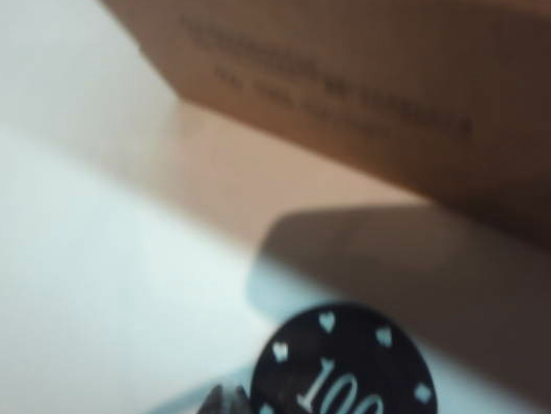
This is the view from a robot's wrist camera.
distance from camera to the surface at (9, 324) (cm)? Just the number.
12.5
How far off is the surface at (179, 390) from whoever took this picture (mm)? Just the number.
106
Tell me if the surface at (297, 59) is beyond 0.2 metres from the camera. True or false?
false
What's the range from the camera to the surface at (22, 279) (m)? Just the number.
0.127
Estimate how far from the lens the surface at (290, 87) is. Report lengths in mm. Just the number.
84
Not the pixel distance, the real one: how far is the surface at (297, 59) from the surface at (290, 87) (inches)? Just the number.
0.4
